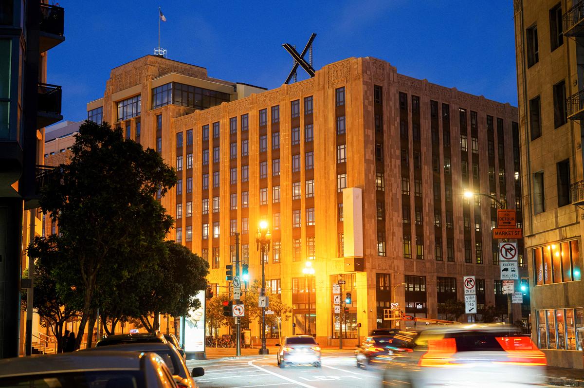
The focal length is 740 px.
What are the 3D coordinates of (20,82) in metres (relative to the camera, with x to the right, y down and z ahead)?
(-8.87, -3.66, 24.23)

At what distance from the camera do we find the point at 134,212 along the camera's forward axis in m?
27.2

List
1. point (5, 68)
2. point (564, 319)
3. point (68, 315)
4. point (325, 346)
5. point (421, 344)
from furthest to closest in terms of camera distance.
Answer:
point (325, 346) > point (68, 315) > point (564, 319) > point (5, 68) > point (421, 344)

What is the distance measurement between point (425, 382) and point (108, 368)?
32.3ft

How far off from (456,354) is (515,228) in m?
18.0

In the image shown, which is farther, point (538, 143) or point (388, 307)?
point (388, 307)

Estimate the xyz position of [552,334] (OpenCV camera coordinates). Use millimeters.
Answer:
(12441, 6704, 35438)

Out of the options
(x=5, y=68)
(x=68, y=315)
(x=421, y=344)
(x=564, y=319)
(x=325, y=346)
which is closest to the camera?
(x=421, y=344)

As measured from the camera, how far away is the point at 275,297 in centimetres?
7938

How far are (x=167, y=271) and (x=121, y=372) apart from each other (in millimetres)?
44622

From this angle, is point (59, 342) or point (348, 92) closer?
point (59, 342)

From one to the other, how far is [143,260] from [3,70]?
8.95 metres

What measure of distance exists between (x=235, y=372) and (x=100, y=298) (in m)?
7.83

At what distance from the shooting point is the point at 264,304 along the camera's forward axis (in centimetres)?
5331

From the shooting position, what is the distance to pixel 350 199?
76062mm

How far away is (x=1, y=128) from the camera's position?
22.3m

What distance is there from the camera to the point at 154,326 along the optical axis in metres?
50.9

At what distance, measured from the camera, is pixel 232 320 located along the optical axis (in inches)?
3130

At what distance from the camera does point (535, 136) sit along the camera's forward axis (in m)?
36.9

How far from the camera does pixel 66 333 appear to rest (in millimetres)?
41719

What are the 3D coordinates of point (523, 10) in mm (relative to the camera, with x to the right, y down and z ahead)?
(11932, -9416, 38125)

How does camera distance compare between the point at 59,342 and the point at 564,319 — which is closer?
the point at 564,319

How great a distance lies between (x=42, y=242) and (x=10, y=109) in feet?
22.1
